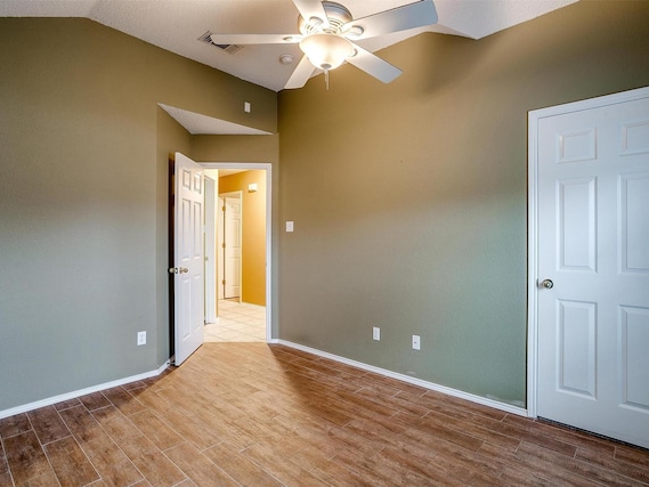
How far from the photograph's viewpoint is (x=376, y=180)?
10.5ft

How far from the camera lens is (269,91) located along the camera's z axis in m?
4.02

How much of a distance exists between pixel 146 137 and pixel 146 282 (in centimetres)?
129

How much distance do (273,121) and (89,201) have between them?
2.09m

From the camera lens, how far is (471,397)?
2615 millimetres

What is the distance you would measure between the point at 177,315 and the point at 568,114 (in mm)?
3597

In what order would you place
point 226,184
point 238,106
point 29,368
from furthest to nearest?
point 226,184 > point 238,106 > point 29,368

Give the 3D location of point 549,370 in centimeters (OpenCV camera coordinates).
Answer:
(154, 87, 230)

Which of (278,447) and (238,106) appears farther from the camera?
(238,106)

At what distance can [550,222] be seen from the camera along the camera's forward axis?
2.29 meters

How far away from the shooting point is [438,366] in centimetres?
280

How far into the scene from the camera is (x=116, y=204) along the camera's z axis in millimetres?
2935

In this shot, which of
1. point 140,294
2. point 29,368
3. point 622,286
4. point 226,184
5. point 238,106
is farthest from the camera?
point 226,184

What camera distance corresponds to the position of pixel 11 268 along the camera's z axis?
2.47 meters

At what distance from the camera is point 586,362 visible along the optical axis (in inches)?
85.5

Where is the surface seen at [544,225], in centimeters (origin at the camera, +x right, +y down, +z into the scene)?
(151, -12, 230)

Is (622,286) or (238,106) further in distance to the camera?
(238,106)

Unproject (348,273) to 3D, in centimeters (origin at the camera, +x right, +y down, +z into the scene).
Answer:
(24, 30, 346)

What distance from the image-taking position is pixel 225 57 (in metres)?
3.32

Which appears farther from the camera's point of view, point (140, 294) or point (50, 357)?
point (140, 294)

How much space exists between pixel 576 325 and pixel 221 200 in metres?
6.19

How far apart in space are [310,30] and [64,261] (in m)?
2.43

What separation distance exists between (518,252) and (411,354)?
123cm
